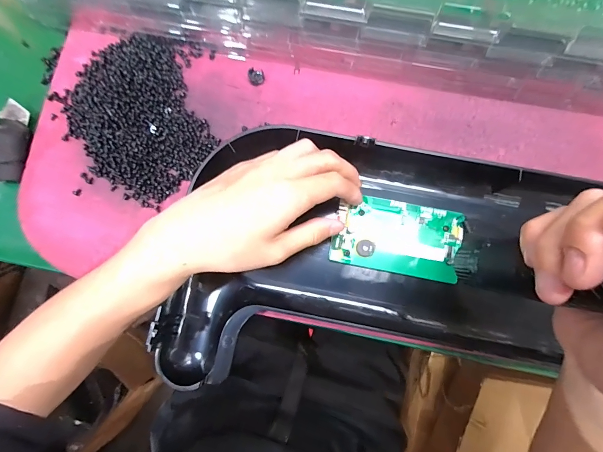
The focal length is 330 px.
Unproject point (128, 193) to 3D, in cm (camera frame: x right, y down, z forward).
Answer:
(-15.1, -2.8, 29.0)

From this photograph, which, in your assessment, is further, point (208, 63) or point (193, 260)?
point (208, 63)

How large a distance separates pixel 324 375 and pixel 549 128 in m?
0.390

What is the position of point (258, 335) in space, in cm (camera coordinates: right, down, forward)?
(-6.4, 16.4, 49.6)

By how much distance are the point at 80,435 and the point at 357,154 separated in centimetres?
112.5

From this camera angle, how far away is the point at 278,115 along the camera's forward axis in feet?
0.993

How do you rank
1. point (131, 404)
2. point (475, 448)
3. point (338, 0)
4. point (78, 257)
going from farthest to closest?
point (131, 404) > point (475, 448) > point (78, 257) > point (338, 0)

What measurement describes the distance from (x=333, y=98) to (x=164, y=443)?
1.546 feet

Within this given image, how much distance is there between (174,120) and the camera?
29.7cm

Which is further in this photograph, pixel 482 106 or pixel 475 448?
pixel 475 448

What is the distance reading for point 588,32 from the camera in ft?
0.803

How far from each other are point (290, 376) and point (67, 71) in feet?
1.415

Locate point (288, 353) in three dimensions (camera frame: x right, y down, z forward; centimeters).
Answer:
(-1.8, 18.5, 47.9)

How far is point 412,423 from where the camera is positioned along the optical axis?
0.752 meters

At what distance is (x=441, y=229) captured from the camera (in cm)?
27.6

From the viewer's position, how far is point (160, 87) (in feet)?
0.973

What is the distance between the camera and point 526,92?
298 mm

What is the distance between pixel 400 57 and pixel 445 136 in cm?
8.1

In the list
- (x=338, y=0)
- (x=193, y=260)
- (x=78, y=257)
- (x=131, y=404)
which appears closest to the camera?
(x=193, y=260)

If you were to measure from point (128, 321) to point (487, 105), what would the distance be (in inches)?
13.78

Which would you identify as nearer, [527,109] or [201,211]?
[201,211]

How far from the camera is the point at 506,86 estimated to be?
29.5cm

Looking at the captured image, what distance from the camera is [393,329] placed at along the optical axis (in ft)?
0.888
